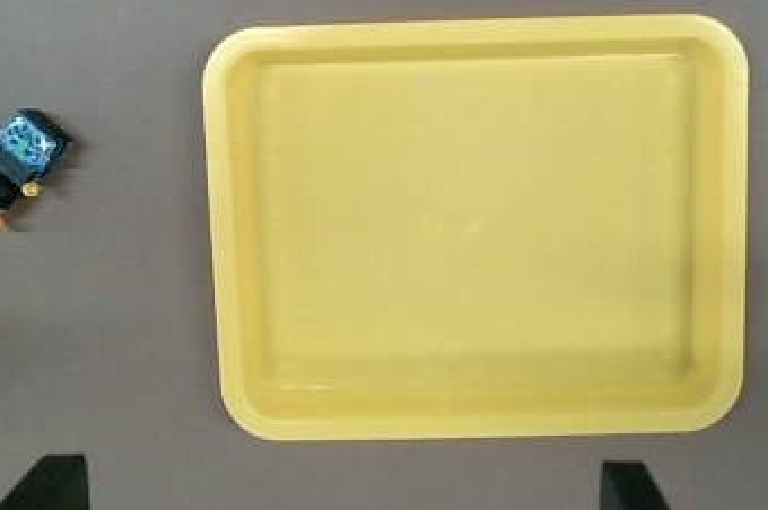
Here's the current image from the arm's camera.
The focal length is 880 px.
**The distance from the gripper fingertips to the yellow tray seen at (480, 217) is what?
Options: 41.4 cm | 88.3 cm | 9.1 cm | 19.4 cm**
41.4 cm

